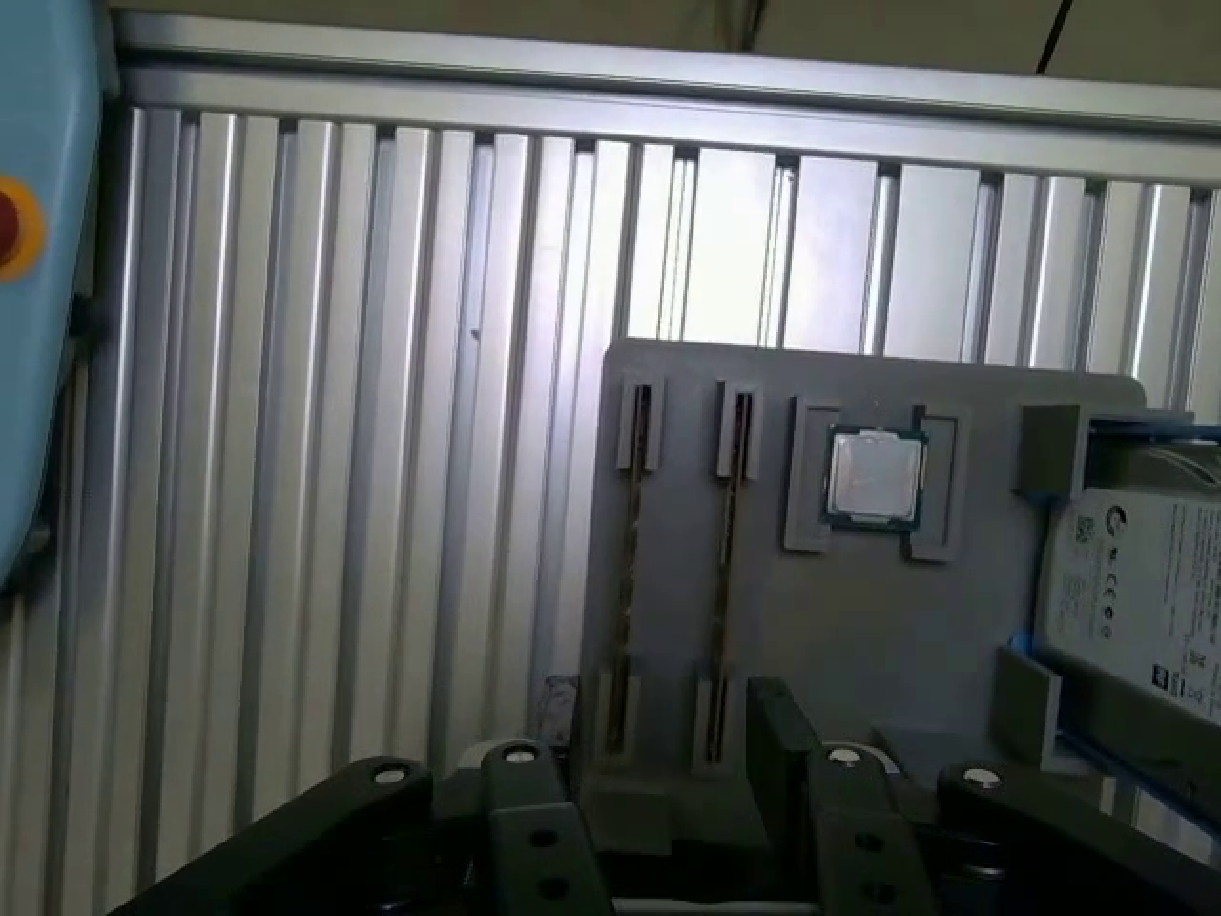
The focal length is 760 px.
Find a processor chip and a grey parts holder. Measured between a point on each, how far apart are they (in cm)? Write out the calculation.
Processor chip: pixel (874, 478), depth ≈ 27.5 cm
Grey parts holder: pixel (884, 624), depth ≈ 28.8 cm
Gap in the image plane ≈ 5.7 cm
Depth gap = 28.8 − 27.5 = 1.3 cm
Straight-line distance = √(gap in the image plane² + depth gap²) = √(5.7² + 1.3²) = 5.8 cm
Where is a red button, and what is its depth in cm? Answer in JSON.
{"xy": [10, 220], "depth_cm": 25.7}
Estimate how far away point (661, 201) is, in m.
0.292
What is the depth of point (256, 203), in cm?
29.9
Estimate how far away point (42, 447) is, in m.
0.274
